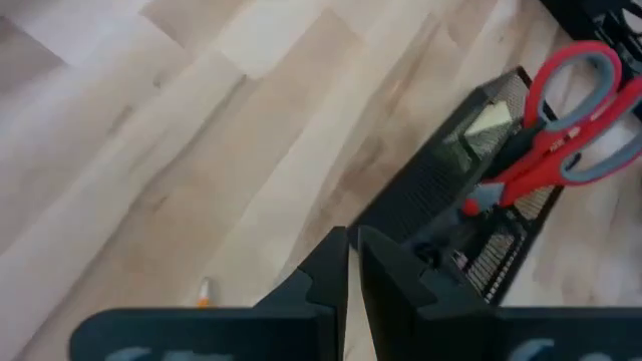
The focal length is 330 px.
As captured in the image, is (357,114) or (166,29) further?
(357,114)

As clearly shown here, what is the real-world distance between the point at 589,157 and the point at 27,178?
52.7 centimetres

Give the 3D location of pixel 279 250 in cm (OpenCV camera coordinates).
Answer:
(-3.1, 4.7, 22.8)

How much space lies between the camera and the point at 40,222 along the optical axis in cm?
17.9

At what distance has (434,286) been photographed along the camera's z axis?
65mm

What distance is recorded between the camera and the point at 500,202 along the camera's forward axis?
20.2 centimetres

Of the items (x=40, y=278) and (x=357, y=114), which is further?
(x=357, y=114)

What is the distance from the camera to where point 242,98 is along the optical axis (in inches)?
9.18

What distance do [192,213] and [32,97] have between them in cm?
11.0

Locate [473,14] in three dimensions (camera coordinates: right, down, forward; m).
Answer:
(0.161, -0.181, 0.344)

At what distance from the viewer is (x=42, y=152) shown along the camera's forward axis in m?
0.184

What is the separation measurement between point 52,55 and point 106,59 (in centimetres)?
2.7

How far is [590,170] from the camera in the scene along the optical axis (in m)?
0.178

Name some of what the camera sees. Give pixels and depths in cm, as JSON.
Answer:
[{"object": "organizer", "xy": [471, 215], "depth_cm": 21.7}]

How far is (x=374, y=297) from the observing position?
0.273 feet

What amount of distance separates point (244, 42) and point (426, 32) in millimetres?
180

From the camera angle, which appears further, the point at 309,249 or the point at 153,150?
the point at 309,249

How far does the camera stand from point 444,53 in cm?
31.9
